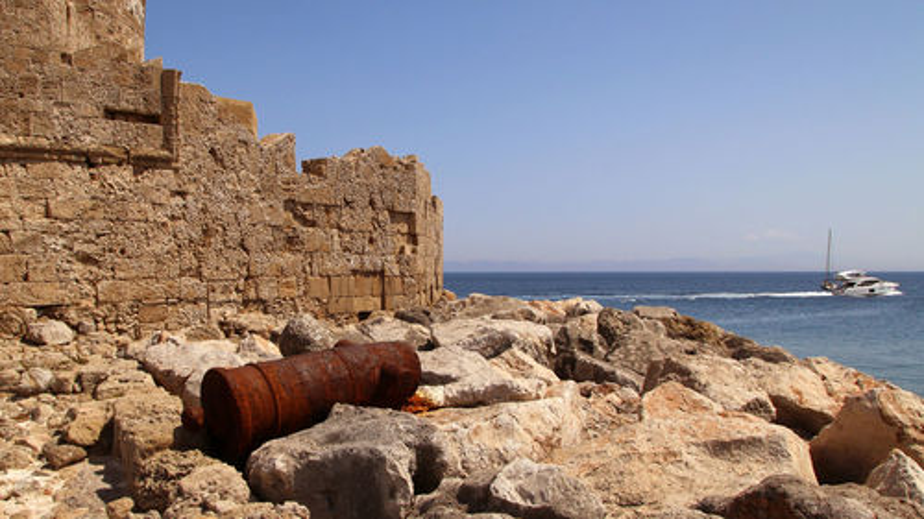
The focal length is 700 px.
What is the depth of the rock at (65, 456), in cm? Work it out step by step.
Opposite edges: (42, 455), (87, 456)
True span: about 29.2 cm
Apparent span = sqrt((87 - 42)^2 + (456 - 455)^2) = 45 px
Depth = focal length * true span / apparent span = 700 * 29.2 / 45 = 454.2 cm
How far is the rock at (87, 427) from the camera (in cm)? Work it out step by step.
Opposite edges: (64, 425), (108, 425)
True span: about 30.6 cm
Apparent span = 108 - 64 = 44 px
Depth = focal length * true span / apparent span = 700 * 30.6 / 44 = 486.8 cm
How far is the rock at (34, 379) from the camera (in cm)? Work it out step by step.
Opposite edges: (15, 386), (54, 383)
True span: about 33.2 cm
Apparent span = sqrt((54 - 15)^2 + (386 - 383)^2) = 39 px
Depth = focal length * true span / apparent span = 700 * 33.2 / 39 = 595.9 cm
